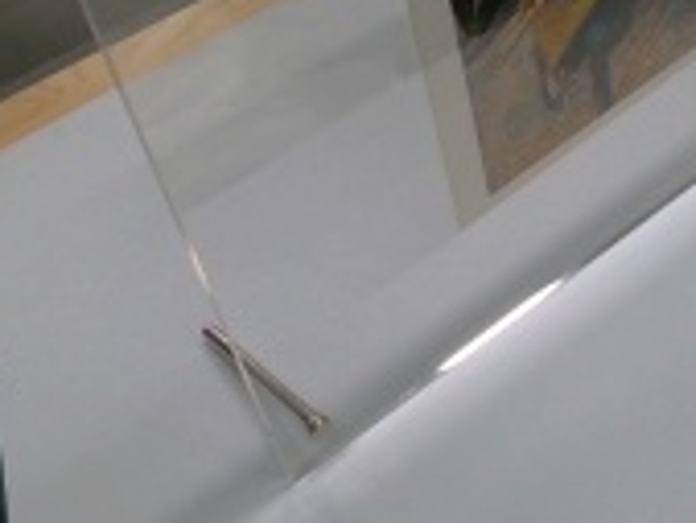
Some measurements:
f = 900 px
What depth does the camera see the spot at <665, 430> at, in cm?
27.1 centimetres

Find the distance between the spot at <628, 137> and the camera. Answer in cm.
36.6 centimetres

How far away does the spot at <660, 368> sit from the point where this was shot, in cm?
28.8 centimetres

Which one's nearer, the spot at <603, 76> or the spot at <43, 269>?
the spot at <603, 76>

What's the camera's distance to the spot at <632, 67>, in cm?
30.3 centimetres

